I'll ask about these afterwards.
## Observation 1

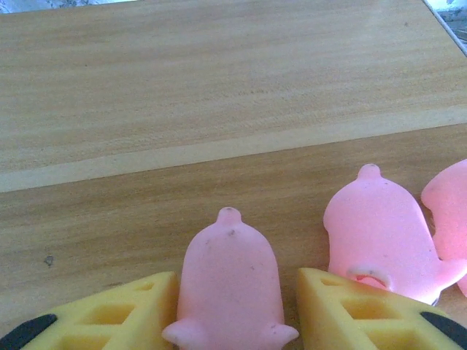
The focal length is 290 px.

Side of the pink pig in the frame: right.
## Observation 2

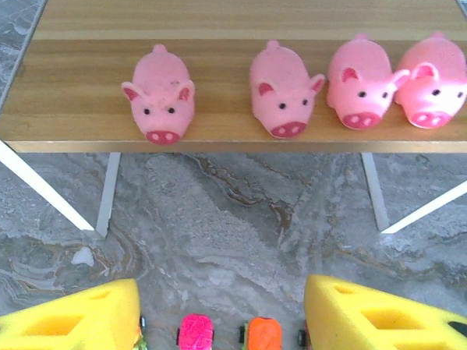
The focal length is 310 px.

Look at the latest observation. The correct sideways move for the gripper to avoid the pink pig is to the right.
